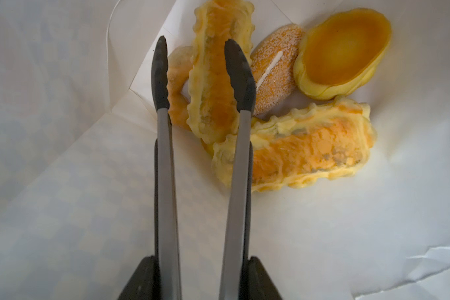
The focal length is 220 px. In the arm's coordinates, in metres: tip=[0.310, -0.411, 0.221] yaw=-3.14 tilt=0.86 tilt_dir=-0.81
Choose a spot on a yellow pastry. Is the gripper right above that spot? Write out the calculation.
Yellow pastry: pixel (312, 144)
Spot straight below the gripper: (197, 273)
Gap right in the picture ≈ 0.025 m
Gap up in the picture ≈ 0.061 m
Picture right, in the arm's axes = (cos(yaw), sin(yaw)) = (cos(-3.14), sin(-3.14)) = (-1.000, -0.002)
Picture up, in the arm's axes = (-sin(yaw), cos(yaw)) = (0.002, -1.000)
Move = gap right × picture right + gap up × picture up = 0.025 × (-1.000, -0.002) + 0.061 × (0.002, -1.000) = (-0.025, -0.061) m
Goal = tip + move = (0.310, -0.411) + (-0.025, -0.061) = (0.285, -0.472) m
Length of the move = √((-0.025)² + (-0.061)²) = 0.066 m
Lined up (within 0.02 m)? 0.066 ≥ 0.02, so no
